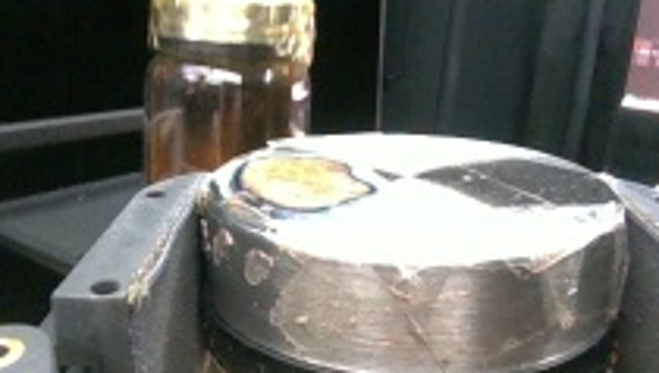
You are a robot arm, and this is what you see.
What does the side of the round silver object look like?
It looks like worn, shiny metal with scuffs and patchy, peeling marks.
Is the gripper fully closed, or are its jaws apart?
Jaws apart, around a round object
please estimate depth for the point at (396,114)
I need it in millimeters.
1643
Find out if the point at (321,217) is farther than 200 mm from the camera
(Y/N)
N.
Do you think the held jar near (230,73) or the point at (491,83) is closer to the camera?
held jar near (230,73)
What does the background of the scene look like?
It is mostly dark, with black and dark grey surfaces and a small pinkish-red area at the right edge.
Need to know the nearer one: the point at (578,239) or the point at (356,83).
point at (578,239)
